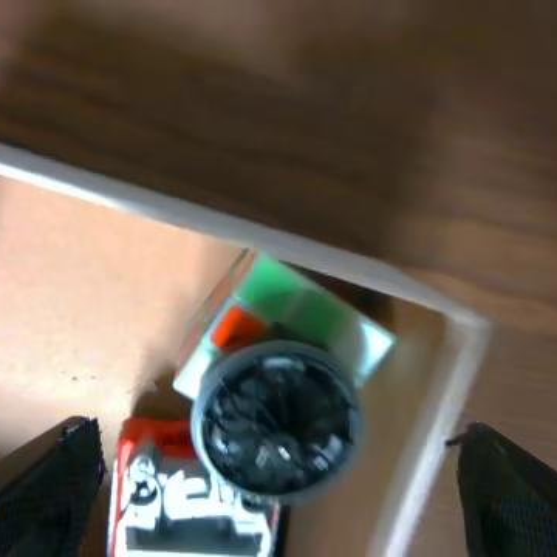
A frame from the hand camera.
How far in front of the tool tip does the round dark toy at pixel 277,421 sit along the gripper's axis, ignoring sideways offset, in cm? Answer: 4.6 cm
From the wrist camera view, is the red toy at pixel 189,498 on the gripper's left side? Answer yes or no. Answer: yes
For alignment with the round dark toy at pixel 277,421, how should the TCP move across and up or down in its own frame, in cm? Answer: right: 0.1 cm and down: 3.0 cm
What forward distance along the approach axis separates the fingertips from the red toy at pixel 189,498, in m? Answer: 0.058 m
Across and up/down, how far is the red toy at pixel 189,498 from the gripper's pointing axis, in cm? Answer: left: 3.0 cm and down: 7.6 cm
